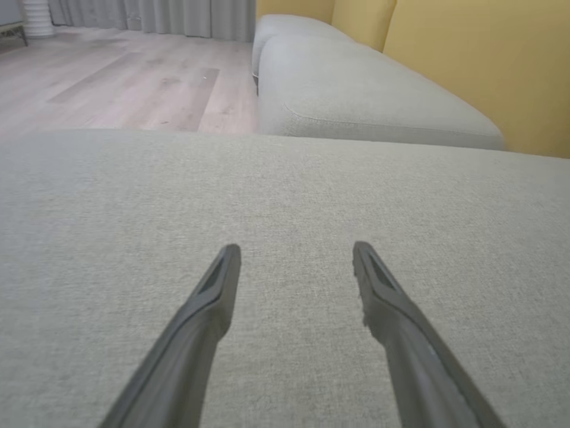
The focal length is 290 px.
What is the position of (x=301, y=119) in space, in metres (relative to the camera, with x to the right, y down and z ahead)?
(0.036, -0.198, 0.616)

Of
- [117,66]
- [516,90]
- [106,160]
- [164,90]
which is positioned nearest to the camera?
[106,160]

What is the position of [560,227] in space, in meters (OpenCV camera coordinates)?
(0.274, 0.013, 0.269)

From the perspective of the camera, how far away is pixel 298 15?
254.4 cm

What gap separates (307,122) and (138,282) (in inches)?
19.96

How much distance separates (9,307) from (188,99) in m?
1.657

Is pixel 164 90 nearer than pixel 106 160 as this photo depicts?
No

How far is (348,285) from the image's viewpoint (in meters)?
0.196

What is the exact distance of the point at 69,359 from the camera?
0.483ft

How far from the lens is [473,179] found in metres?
0.335

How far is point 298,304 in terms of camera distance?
0.596 ft

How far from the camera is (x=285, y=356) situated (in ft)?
0.514

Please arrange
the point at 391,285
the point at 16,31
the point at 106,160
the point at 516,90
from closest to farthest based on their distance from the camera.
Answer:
the point at 391,285 → the point at 106,160 → the point at 516,90 → the point at 16,31

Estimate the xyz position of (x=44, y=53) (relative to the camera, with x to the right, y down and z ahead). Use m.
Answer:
(-1.787, -1.195, 2.166)

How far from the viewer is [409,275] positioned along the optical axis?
206 millimetres

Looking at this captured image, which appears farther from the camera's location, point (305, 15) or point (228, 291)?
point (305, 15)

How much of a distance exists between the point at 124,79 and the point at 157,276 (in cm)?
204.3

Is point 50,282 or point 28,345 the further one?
point 50,282

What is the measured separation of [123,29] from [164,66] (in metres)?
1.741

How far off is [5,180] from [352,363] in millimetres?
343

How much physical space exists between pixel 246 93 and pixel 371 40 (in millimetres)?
781

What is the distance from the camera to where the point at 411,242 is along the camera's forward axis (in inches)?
9.17

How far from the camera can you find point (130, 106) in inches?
57.81
